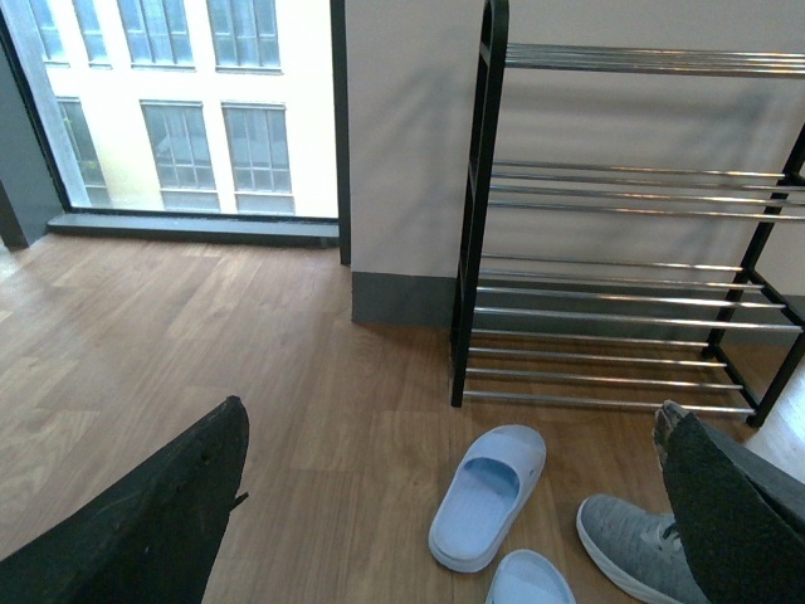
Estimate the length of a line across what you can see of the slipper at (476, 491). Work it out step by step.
Actual size ≈ 8.7 cm
Opposite edges: (453, 480), (517, 512)
Apparent size = √((517 − 453)² + (512 − 480)²) = 72 px
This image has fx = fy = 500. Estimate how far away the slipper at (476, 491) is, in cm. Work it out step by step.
Depth = focal length × actual size / apparent size = 500 × 8.7 / 72 = 60.4 cm
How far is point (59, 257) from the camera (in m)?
1.295
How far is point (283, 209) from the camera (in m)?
1.622
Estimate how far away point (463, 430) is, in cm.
76.9
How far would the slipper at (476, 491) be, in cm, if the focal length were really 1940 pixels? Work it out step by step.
Depth = focal length × actual size / apparent size = 1940 × 8.7 / 72 = 234.4 cm
